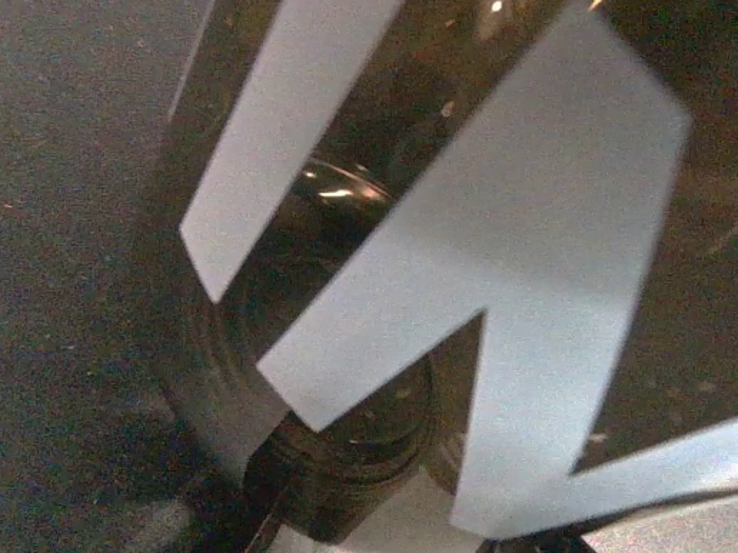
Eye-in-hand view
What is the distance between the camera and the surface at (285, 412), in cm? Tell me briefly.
Roughly 8.6 cm.
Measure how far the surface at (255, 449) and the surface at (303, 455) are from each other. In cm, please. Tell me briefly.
Around 0.8 cm, point to point.
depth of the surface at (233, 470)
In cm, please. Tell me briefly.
I'd say 8.8 cm.
